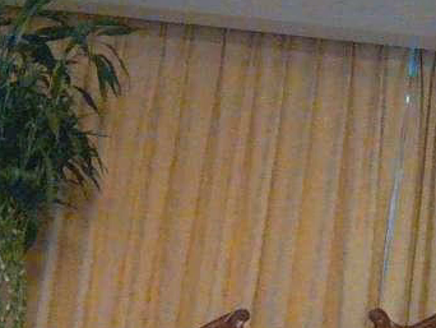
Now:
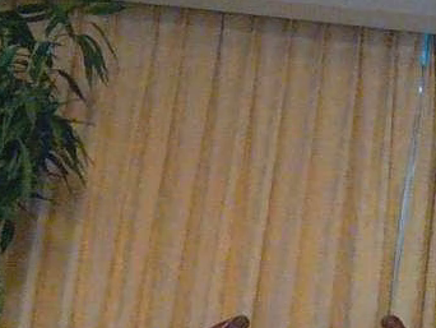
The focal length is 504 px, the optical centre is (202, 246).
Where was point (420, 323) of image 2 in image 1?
[403, 315]
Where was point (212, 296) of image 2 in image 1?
[215, 291]
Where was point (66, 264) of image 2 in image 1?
[81, 262]
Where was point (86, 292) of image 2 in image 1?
[99, 288]
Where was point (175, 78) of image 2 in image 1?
[181, 90]
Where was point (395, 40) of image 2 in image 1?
[385, 54]
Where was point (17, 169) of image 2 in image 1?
[40, 177]
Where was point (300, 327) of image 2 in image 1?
[296, 319]
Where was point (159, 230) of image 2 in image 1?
[167, 230]
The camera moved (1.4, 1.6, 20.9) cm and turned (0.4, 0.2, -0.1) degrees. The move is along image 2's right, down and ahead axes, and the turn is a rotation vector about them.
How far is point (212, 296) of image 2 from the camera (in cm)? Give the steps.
Match in image 1: (215, 291)
Lens distortion: small
With the camera's turn undone = (215, 291) rotated by (-0.4, -0.2, 0.1) degrees = (213, 295)
Shift in x = 213 - 212 = 1 px, too small to triangulate
Depth by eye ≈ 240.1 cm
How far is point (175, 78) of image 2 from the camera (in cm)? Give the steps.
Match in image 1: (181, 90)
Lens distortion: small
With the camera's turn undone = (181, 90) rotated by (-0.4, -0.2, 0.1) degrees = (180, 94)
Shift in y = 94 - 78 = 16 px
Pixels from centre = 94 - 246 = -152 px
Depth = (focal length × move down - pixels from centre × move ahead) / shift = (504 × 1.6 - (-152) × 20.9) / 16 = (806.4 - (-3176.8)) / 16 = 3983.2 / 16 = 248.9 cm
